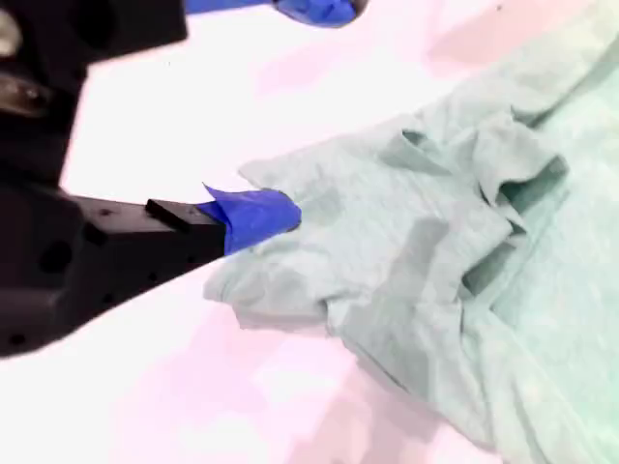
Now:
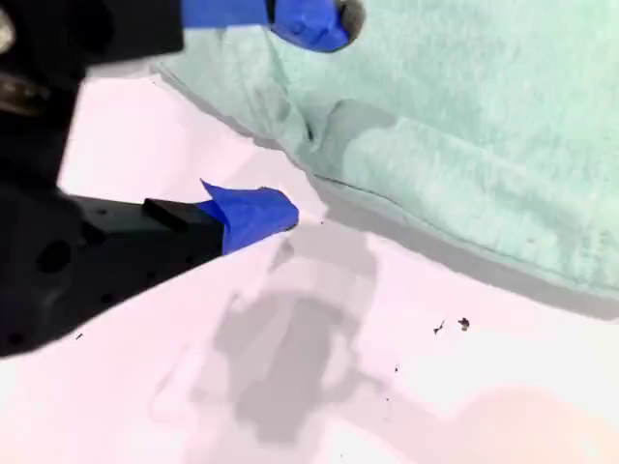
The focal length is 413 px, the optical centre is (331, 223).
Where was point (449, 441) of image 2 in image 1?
out of view
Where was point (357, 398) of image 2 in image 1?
out of view
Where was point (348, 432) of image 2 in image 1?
out of view
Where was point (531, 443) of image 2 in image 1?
out of view
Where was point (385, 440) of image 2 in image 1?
out of view
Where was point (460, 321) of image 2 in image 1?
out of view
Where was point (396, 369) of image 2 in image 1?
out of view
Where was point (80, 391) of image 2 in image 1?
out of view
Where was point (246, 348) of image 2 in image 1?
out of view
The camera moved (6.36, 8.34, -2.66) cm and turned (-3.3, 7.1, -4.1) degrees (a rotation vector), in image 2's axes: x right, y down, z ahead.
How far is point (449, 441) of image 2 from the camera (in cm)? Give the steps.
In image 1: out of view, so can't triangulate
Depth by eye ≈ 11.1 cm
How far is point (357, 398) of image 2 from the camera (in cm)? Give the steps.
In image 1: out of view, so can't triangulate
Depth by eye ≈ 12.4 cm
